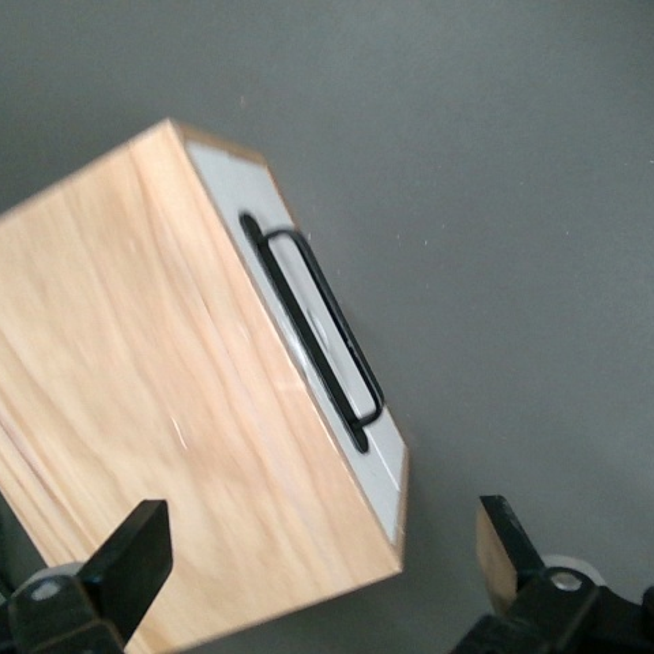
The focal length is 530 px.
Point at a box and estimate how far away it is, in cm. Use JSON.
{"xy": [151, 395], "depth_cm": 36.9}
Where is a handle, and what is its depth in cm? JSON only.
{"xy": [339, 324], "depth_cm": 39.6}
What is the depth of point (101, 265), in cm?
35.3
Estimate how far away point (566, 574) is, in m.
0.106
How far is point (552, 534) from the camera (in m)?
0.586
